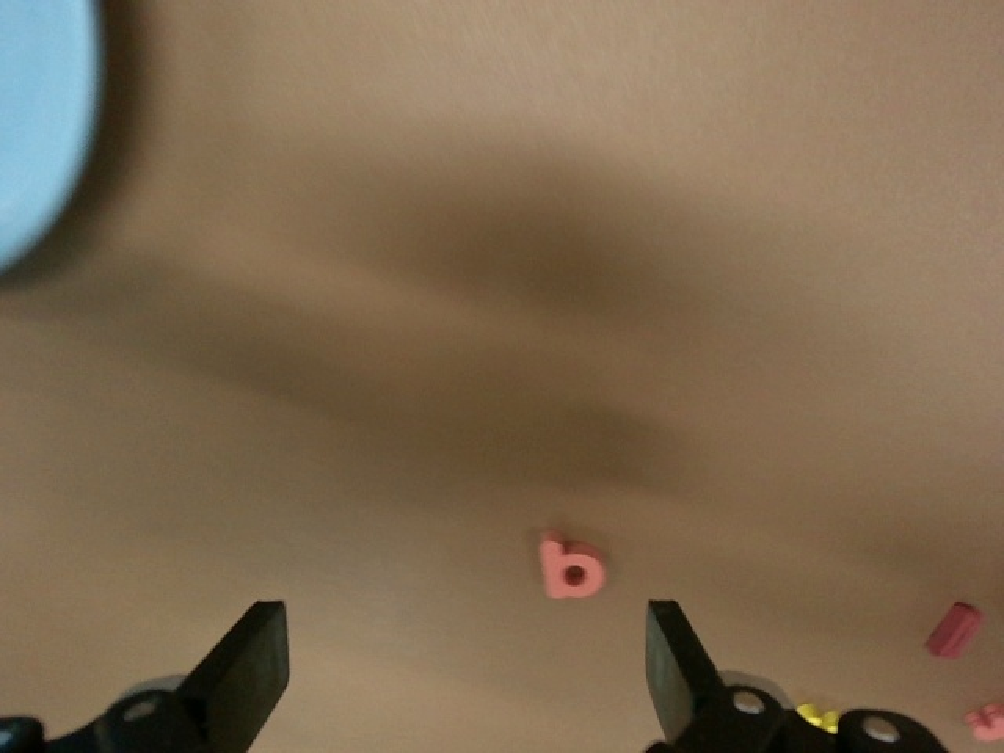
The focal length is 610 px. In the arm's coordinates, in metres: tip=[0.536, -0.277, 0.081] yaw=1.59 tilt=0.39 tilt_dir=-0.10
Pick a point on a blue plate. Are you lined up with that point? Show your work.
Blue plate: pixel (50, 38)
Going straight down, the gripper lands at: (490, 441)
Error right in the image ≈ -0.124 m
Error up in the image ≈ 0.141 m
Image right, in the arm's axes = (cos(yaw), sin(yaw)) = (cos(1.59), sin(1.59)) = (-0.019, 1.000)
Image up, in the arm's axes = (-sin(yaw), cos(yaw)) = (-1.000, -0.019)
Move = error right × image right + error up × image up = -0.124 × (-0.019, 1.000) + 0.141 × (-1.000, -0.019) = (-0.139, -0.127) m
New position = tip + move = (0.536, -0.277) + (-0.139, -0.127) = (0.397, -0.404) m
Distance to move = √((-0.139)² + (-0.127)²) = 0.188 m
Lined up (within 0.02 m)? 0.188 ≥ 0.02, so no
